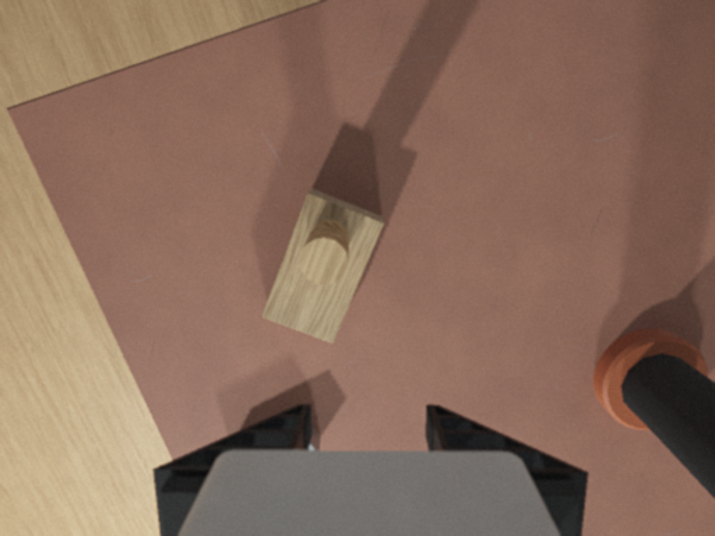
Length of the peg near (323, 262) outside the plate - 7 centimeters
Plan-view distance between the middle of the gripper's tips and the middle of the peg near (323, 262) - 3 centimeters
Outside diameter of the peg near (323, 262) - 3 centimeters
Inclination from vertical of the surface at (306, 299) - 90 degrees
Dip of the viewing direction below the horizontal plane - 75 degrees
